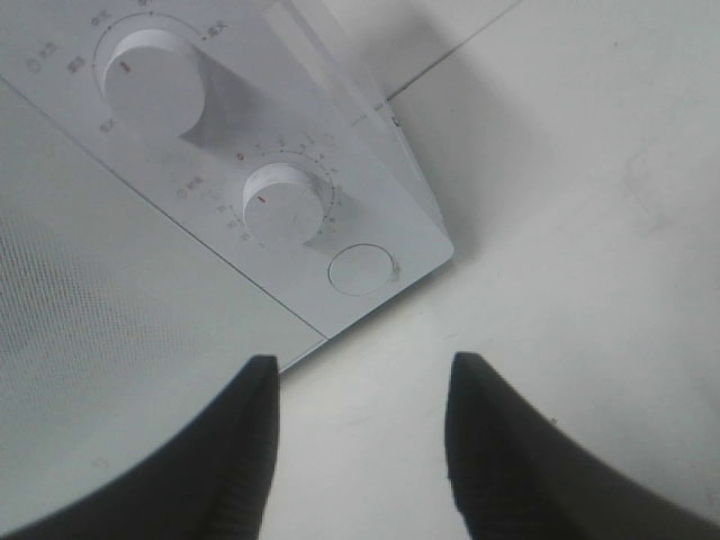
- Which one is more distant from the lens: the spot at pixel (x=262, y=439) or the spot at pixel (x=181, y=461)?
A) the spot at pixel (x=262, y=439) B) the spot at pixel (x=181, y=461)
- A) the spot at pixel (x=262, y=439)
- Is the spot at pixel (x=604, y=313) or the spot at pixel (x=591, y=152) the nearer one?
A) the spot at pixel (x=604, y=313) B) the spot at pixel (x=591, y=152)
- A) the spot at pixel (x=604, y=313)
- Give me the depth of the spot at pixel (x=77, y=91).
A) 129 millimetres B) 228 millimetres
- B) 228 millimetres
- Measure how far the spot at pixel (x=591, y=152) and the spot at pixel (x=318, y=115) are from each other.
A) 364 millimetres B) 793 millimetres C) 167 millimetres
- C) 167 millimetres
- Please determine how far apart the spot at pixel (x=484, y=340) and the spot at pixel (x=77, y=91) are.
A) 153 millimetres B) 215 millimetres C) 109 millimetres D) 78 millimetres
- B) 215 millimetres
